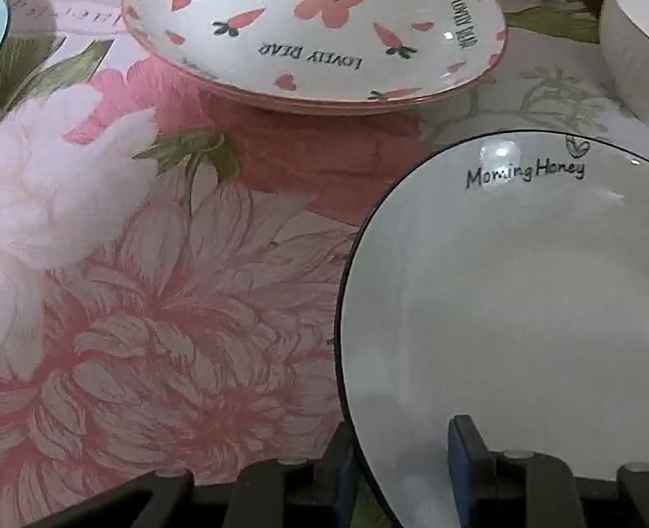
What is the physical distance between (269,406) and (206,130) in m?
0.129

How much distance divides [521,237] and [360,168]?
74 millimetres

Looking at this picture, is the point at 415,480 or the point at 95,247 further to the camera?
the point at 95,247

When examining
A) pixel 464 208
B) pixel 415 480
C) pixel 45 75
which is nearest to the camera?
pixel 415 480

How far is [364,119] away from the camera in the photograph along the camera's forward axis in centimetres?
25.5

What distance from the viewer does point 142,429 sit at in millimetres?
168

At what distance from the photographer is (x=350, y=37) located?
0.948 feet

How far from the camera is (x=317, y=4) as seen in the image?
304mm

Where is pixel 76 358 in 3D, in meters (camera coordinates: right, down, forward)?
(-0.087, 0.031, 0.178)

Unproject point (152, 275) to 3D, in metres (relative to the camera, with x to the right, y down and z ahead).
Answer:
(-0.064, 0.003, 0.199)

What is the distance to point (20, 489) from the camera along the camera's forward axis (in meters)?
0.151

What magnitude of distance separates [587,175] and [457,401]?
0.113m

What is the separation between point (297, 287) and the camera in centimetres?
20.2

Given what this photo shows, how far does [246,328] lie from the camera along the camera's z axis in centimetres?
19.1

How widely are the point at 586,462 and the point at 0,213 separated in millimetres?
248

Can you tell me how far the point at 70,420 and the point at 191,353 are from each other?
0.159 feet

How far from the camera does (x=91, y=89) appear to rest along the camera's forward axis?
9.92 inches

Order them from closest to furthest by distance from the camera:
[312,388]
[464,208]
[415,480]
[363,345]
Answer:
[415,480] < [363,345] < [312,388] < [464,208]

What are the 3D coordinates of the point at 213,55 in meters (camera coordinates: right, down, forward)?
(-0.058, -0.105, 0.264)

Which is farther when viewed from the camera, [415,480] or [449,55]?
[449,55]

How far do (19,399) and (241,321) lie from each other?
85 millimetres

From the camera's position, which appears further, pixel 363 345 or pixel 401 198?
pixel 401 198

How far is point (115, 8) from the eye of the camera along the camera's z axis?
0.295m
